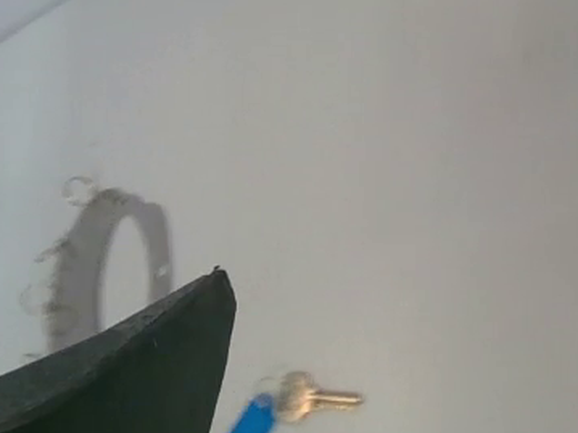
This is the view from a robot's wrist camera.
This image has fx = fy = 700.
Q: From the camera's point of view, is the point at 490,208 or the point at 301,337 farther away?
A: the point at 301,337
Q: the point at 34,284 further than 100 cm from cam
(Y/N)
A: N
Q: The point at 205,34 or the point at 565,163, farther from camera?
A: the point at 205,34
